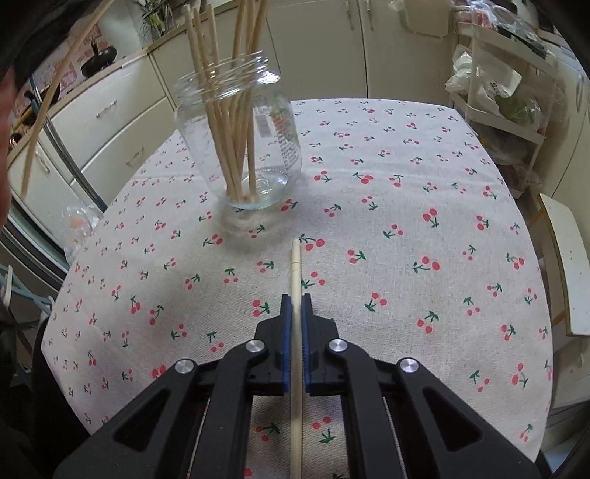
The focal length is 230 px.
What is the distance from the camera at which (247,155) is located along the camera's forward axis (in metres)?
0.15

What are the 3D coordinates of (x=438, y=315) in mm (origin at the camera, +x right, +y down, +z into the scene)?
(81, 39, 107)

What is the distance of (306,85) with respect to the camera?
80.8cm

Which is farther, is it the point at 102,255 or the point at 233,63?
the point at 102,255

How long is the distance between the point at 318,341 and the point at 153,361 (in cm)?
12.3

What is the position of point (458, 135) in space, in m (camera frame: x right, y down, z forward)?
(0.198, -0.136, 0.199)

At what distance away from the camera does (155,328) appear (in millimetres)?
136

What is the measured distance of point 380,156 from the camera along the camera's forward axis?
0.651 feet

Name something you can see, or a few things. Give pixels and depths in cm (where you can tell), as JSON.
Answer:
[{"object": "white wire rack", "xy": [498, 96]}, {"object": "cherry-print tablecloth", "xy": [406, 228], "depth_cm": 14.7}, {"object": "wooden chopstick", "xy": [296, 265], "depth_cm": 14.3}, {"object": "white bench", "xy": [568, 265]}, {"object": "clear glass jar", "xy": [240, 144]}]

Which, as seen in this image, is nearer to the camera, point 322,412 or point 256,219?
point 322,412

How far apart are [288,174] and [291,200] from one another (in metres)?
0.02

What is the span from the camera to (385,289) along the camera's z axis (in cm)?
12.6

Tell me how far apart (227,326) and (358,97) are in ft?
3.24

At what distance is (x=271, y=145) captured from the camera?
14.4cm

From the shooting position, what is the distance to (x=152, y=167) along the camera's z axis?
28.8 cm

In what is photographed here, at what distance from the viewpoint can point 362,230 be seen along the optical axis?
15.4 cm

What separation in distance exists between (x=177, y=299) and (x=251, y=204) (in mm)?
95

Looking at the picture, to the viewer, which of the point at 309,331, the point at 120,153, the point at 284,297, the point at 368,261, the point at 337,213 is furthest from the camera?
the point at 120,153
